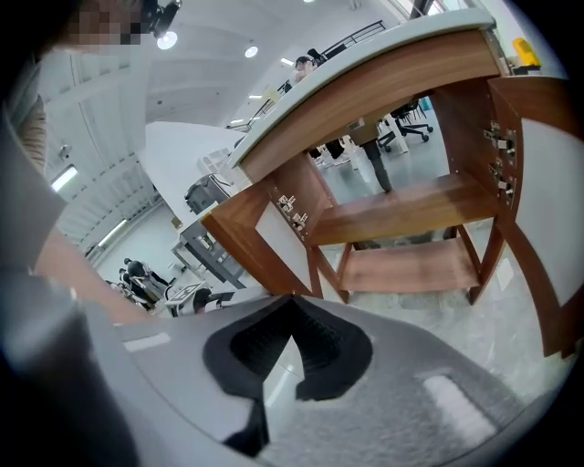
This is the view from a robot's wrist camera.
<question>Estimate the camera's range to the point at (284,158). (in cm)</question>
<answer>approx. 27.0 cm</answer>
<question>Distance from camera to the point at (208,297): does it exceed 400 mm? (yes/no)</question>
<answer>no</answer>
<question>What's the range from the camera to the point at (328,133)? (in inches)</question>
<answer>approx. 7.9 in</answer>
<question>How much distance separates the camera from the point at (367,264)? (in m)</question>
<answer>approx. 0.569 m</answer>
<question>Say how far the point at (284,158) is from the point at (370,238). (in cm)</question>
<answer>approx. 29.0 cm</answer>
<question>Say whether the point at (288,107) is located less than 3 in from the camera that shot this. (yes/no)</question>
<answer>no</answer>
